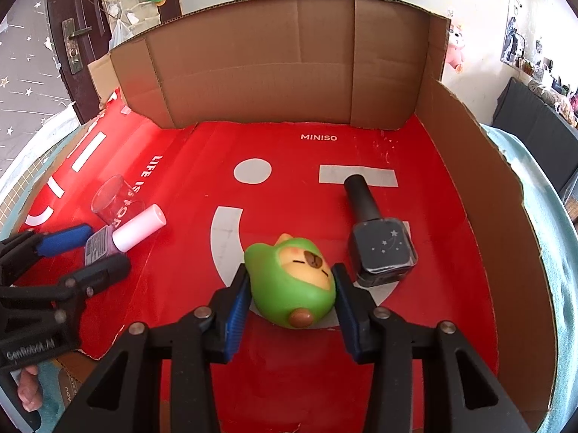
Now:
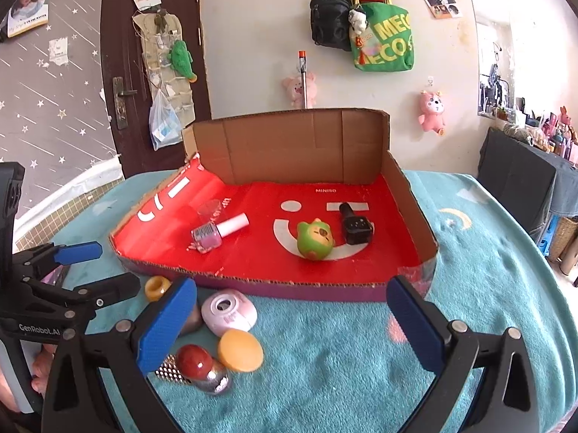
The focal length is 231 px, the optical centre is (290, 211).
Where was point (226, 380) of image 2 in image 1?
out of view
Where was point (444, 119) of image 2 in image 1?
[463, 55]
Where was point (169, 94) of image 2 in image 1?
[131, 22]
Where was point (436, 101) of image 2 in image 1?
[456, 33]
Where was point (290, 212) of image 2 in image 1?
[249, 185]
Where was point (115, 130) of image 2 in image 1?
[69, 76]
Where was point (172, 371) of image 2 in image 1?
out of view
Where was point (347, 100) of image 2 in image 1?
hidden
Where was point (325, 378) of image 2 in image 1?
out of view
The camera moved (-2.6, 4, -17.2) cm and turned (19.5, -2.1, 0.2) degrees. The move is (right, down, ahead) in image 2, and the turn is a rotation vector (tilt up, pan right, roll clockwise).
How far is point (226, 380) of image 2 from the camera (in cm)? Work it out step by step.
Match in image 1: out of view, so can't triangulate
Estimated depth: about 13.5 cm
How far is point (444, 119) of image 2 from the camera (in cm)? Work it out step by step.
Match in image 1: (463, 55)
Lens distortion: too large to triangulate
Estimated depth: about 104.0 cm
